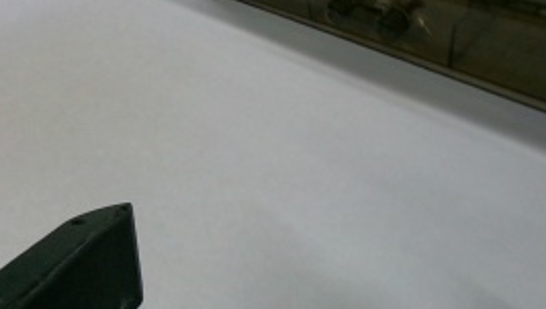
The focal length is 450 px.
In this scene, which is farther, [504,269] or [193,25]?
[193,25]

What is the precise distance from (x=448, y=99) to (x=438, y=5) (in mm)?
34

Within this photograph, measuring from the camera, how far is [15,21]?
277 millimetres

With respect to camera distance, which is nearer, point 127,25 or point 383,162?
point 383,162

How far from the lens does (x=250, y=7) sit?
237 millimetres

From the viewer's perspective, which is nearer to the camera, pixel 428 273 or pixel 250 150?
pixel 428 273

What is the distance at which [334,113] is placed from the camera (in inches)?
6.82

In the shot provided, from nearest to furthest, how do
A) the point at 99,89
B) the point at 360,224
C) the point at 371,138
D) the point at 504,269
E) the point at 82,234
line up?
the point at 82,234
the point at 504,269
the point at 360,224
the point at 371,138
the point at 99,89

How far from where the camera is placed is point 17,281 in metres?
0.064

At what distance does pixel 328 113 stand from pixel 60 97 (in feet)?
0.418

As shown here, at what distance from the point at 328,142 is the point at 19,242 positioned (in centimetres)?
11.5

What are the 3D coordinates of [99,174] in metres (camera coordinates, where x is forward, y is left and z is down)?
(0.177, 0.066, 0.008)

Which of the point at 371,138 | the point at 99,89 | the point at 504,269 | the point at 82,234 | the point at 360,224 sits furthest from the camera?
the point at 99,89

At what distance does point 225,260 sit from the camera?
0.139m

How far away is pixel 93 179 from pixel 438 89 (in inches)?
5.42

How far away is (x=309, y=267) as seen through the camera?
13.2 centimetres

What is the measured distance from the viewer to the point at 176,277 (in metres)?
0.139

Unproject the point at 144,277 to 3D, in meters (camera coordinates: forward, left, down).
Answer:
(0.142, 0.040, 0.039)

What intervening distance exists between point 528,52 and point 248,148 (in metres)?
0.104

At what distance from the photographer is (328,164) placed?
0.157m

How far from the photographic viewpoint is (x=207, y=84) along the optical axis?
20.1cm

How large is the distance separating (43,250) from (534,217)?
0.416 feet

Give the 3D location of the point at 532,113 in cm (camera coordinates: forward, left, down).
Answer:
(15.3, -9.3, -1.5)
